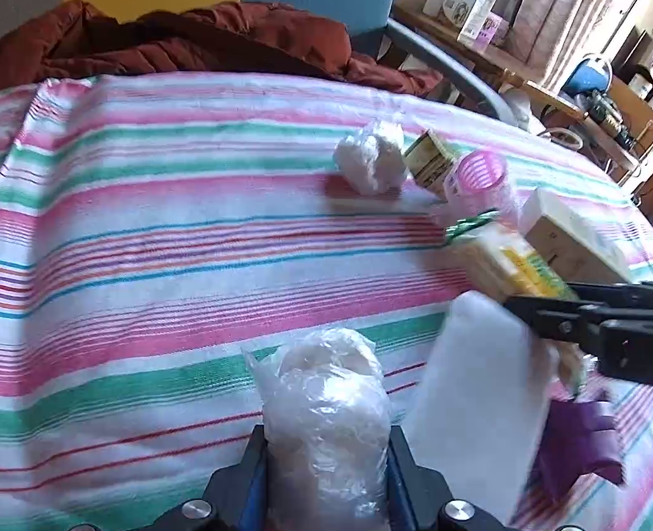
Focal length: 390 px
**Question:** Of the striped cloth @ (114, 271) and the brown jacket @ (196, 39), which has the smaller depth?
**Answer:** The striped cloth

**Question:** Of the two, the white block @ (480, 397) and the point at (332, 45), which is closest to the camera?
**Answer:** The white block @ (480, 397)

**Question:** Compute the norm of the vector from the brown jacket @ (196, 39) to the striped cloth @ (114, 271). Spell it out.
**Answer:** Three hundred sixty-five millimetres

**Question:** Tell me the distance from the viewpoint to the point at (239, 120). Spell it out.
**Answer:** Two hundred seventy-three millimetres

**Question:** Which one's further back, the point at (374, 303) or the point at (181, 417)?
**Answer:** The point at (374, 303)

**Question:** Please compare the point at (124, 436) and the point at (124, 347) and say which is nearer to the camera.
**Answer:** The point at (124, 436)

